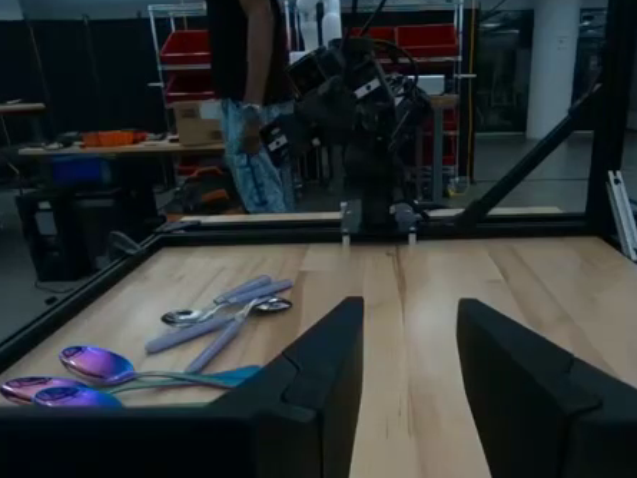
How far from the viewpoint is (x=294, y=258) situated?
72.2cm

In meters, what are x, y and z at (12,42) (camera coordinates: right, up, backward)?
(-2.416, 1.566, -4.008)

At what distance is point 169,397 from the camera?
16.55 inches

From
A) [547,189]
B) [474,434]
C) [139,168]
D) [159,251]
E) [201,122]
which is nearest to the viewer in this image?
[474,434]

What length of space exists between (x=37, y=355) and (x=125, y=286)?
16.6cm

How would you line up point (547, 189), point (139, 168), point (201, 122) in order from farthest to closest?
point (547, 189) → point (139, 168) → point (201, 122)

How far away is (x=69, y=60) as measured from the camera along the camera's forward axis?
396.8 cm

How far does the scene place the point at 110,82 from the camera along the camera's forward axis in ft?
13.037

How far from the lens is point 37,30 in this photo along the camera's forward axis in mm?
3979

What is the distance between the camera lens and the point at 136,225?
9.705ft

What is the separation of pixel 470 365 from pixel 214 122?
113.55 inches

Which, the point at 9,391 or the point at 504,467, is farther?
the point at 9,391

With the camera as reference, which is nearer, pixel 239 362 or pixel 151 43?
pixel 239 362

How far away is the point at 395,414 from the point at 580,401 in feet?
1.098

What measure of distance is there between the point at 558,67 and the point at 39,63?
4887mm

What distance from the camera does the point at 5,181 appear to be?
12.035ft

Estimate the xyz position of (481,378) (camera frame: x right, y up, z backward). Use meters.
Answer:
(0.031, -0.027, -0.086)

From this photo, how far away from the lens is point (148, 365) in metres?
0.472

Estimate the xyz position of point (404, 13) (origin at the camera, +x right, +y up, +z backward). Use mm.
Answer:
(773, 2023, -4098)

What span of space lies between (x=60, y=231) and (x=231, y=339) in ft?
9.171

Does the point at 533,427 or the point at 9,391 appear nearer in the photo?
the point at 533,427

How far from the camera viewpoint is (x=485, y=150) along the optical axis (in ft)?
15.564

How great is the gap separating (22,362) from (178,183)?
9.501ft
